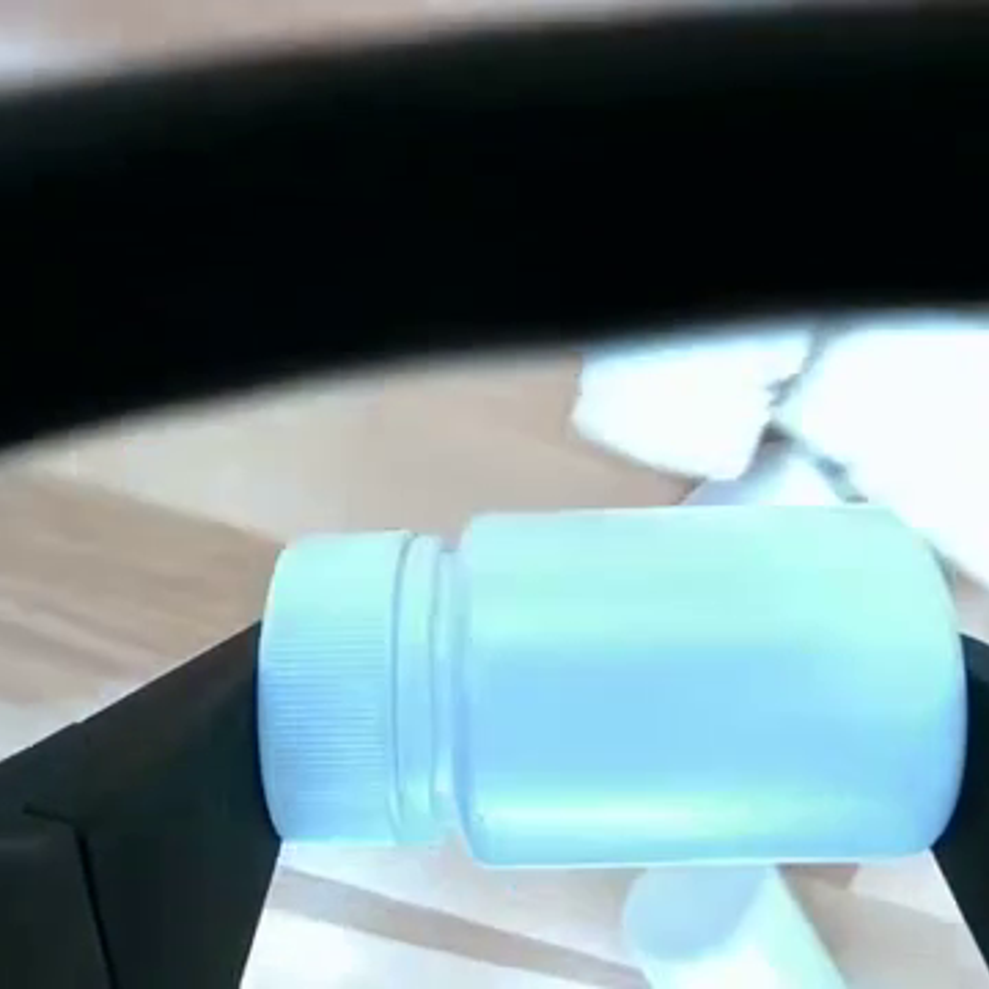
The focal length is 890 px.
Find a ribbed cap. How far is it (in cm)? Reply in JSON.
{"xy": [331, 619], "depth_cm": 8.8}
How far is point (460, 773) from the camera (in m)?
0.09
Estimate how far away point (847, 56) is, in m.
0.17
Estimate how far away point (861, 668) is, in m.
0.08
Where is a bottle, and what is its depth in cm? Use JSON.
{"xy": [646, 685], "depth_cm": 8.4}
